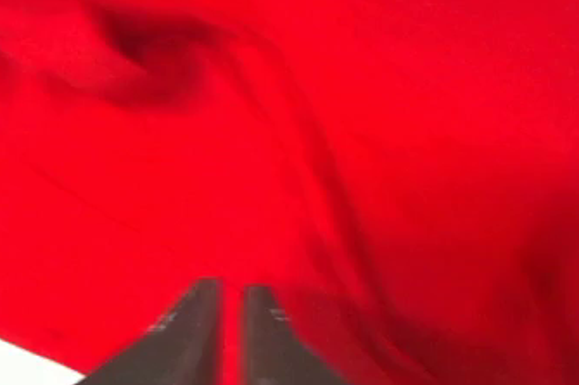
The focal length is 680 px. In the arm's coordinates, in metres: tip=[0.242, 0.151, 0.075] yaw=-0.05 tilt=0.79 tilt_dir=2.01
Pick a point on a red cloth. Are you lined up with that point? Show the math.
Red cloth: pixel (52, 63)
Spot straight below the gripper: (326, 243)
Error right in the image ≈ -0.099 m
Error up in the image ≈ 0.054 m
Image right, in the arm's axes = (cos(yaw), sin(yaw)) = (cos(-0.05), sin(-0.05)) = (0.999, -0.050)
Image up, in the arm's axes = (-sin(yaw), cos(yaw)) = (0.050, 0.999)
Move = error right * image right + error up * image up = -0.099 * (0.999, -0.050) + 0.054 * (0.050, 0.999) = (-0.096, 0.059) m
Target = tip + move = (0.242, 0.151) + (-0.096, 0.059) = (0.146, 0.210) m
Length of the move = sqrt((-0.096)^2 + 0.059^2) = 0.113 m
Lined up (within 0.02 m)? 0.113 >= 0.02, so no
